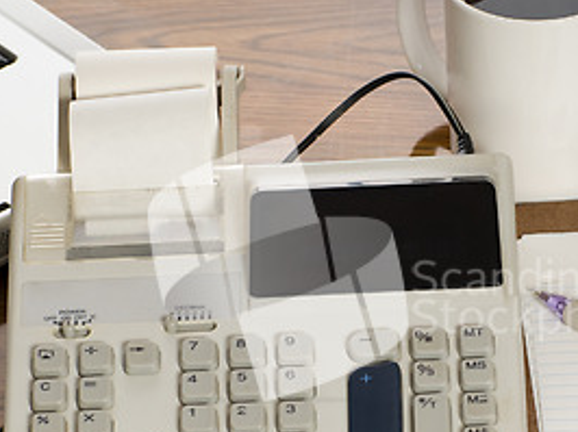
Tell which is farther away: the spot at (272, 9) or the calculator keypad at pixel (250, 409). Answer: The spot at (272, 9).
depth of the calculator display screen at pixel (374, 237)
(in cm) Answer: I'd estimate 90.4 cm.
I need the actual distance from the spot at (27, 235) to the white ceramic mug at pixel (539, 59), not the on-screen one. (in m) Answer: Roughly 0.229 m.
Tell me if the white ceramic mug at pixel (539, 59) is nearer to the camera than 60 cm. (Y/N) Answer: N
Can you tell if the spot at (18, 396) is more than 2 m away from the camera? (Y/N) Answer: N
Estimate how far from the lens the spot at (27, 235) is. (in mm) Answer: Looks like 903 mm.
